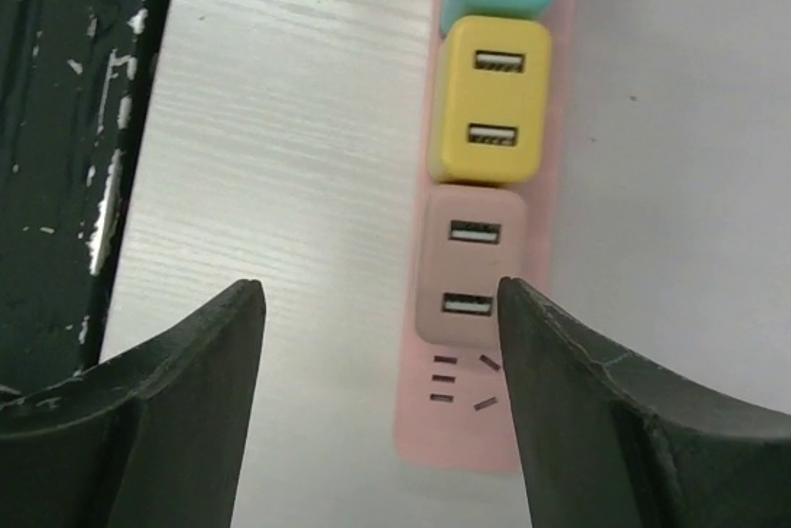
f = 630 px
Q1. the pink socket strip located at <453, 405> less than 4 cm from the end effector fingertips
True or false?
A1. False

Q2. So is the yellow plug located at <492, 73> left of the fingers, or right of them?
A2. Right

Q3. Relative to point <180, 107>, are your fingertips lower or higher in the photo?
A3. Lower

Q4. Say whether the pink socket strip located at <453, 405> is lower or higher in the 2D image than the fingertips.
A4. Lower

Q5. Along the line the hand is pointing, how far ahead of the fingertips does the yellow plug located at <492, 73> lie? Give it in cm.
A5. 4.2 cm

